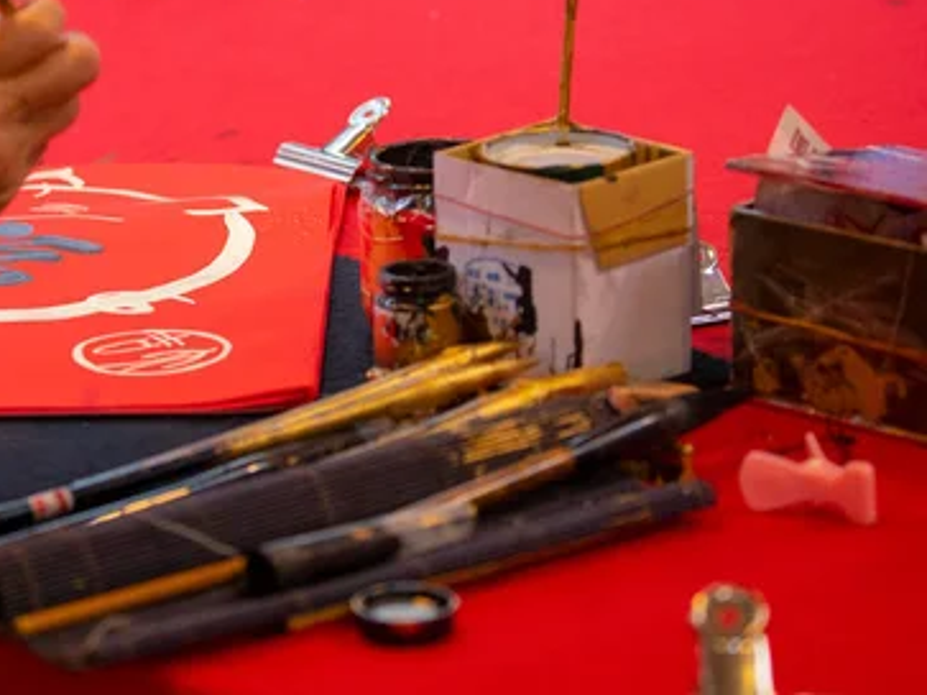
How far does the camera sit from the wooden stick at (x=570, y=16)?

145.0 cm

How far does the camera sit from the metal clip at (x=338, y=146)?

171.3 cm

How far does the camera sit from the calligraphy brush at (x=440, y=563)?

129.3 cm

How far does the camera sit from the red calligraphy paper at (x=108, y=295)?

153.1 cm

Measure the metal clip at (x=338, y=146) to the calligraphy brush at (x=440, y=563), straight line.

44.6 cm

